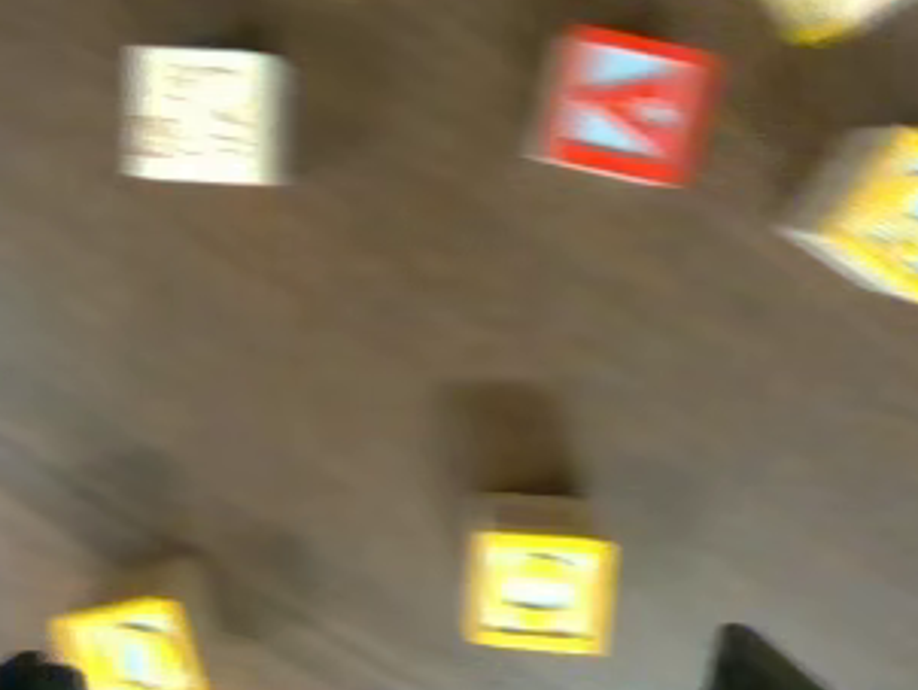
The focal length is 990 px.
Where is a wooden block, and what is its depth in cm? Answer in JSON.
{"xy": [542, 569], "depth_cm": 24.2}
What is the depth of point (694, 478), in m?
0.267
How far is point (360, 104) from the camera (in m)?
0.256
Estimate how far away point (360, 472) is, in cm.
27.3
